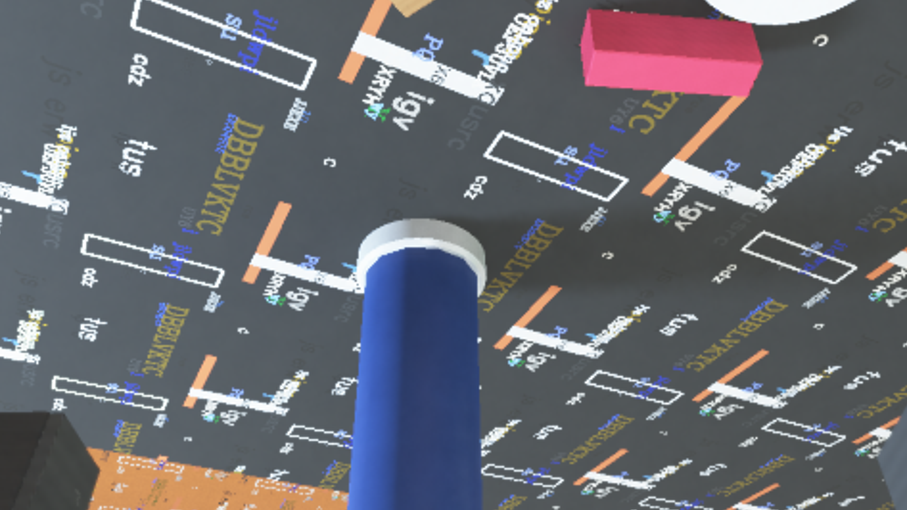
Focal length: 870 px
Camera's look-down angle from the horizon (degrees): 39 deg
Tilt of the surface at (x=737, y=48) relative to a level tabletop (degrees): 90 deg
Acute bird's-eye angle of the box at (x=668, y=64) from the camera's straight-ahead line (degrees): 86 deg
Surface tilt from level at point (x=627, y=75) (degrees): 0 deg
